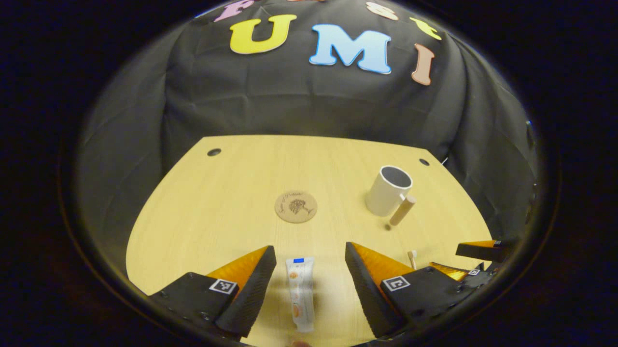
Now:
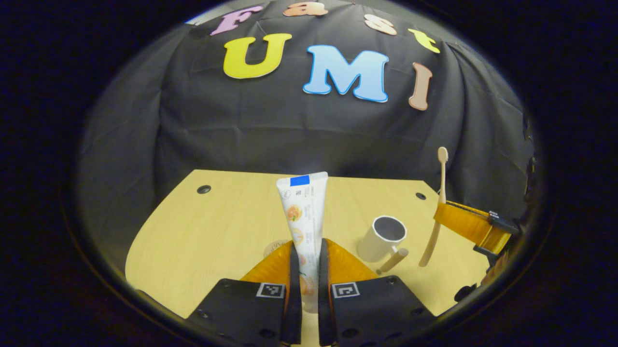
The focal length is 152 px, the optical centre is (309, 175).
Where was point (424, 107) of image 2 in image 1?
[426, 82]
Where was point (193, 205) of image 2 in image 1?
[204, 167]
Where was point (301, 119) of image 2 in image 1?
[307, 87]
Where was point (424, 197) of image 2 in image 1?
[427, 164]
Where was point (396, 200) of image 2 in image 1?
[401, 163]
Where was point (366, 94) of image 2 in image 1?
[370, 66]
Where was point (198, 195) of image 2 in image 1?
[209, 158]
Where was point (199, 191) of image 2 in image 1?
[209, 154]
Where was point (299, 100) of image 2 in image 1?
[305, 70]
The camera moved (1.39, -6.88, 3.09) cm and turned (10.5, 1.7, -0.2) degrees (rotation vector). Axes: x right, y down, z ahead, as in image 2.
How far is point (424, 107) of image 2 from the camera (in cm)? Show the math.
Match in image 1: (426, 82)
Lens distortion: too large to triangulate
Depth ≈ 61.5 cm
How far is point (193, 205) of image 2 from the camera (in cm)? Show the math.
Match in image 1: (204, 167)
Lens distortion: too large to triangulate
Depth ≈ 39.0 cm
